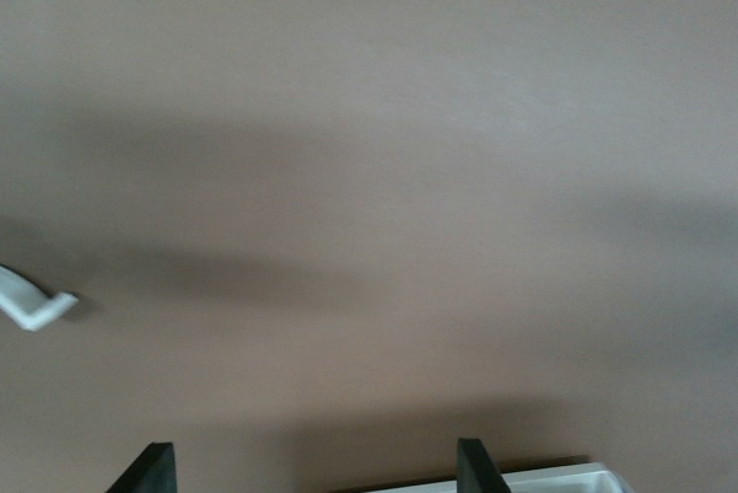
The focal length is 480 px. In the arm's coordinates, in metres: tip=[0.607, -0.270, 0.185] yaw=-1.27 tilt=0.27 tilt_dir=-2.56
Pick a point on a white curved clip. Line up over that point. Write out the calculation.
White curved clip: pixel (16, 295)
Where the gripper would land: (313, 269)
Offset right in the image: about -0.197 m
Offset up in the image: about -0.004 m
Image right, in the arm's axes = (cos(yaw), sin(yaw)) = (cos(-1.27), sin(-1.27)) = (0.296, -0.955)
Image up, in the arm's axes = (-sin(yaw), cos(yaw)) = (0.955, 0.296)
Move = offset right * image right + offset up * image up = -0.197 * (0.296, -0.955) + (-0.004) * (0.955, 0.296) = (-0.062, 0.187) m
Target = tip + move = (0.607, -0.270) + (-0.062, 0.187) = (0.545, -0.083) m
Length of the move = sqrt((-0.062)^2 + 0.187^2) = 0.197 m
Lined up already (within 0.02 m)? 0.197 >= 0.02, so no
